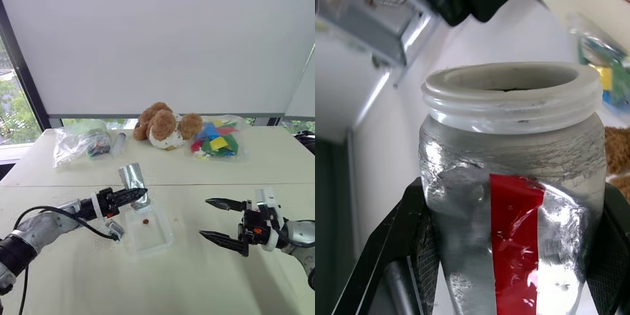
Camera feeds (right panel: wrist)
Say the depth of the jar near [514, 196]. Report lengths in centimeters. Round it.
6

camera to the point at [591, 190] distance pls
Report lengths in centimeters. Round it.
6

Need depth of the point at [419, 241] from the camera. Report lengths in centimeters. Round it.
6

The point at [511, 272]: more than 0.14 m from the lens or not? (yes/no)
no

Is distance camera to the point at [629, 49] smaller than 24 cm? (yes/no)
no

